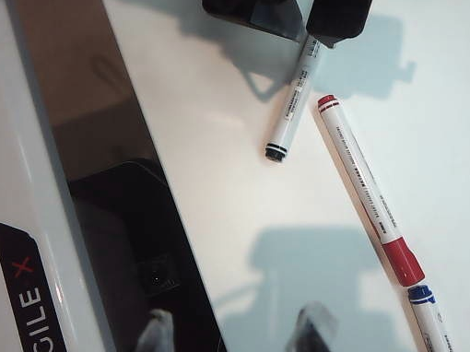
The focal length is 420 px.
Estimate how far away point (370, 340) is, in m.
0.289
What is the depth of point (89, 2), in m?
1.238
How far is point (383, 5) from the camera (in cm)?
33.8
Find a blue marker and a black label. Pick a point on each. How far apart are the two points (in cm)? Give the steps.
Blue marker: at (422, 300), depth ≈ 28.2 cm
Black label: at (41, 337), depth ≈ 28.3 cm
Difference across the image ≈ 25.7 cm
Depth difference = 28.3 − 28.2 = 0.1 cm
Distance = √(difference across the image² + depth difference²) = √(25.7² + 0.1²) = 25.7 cm
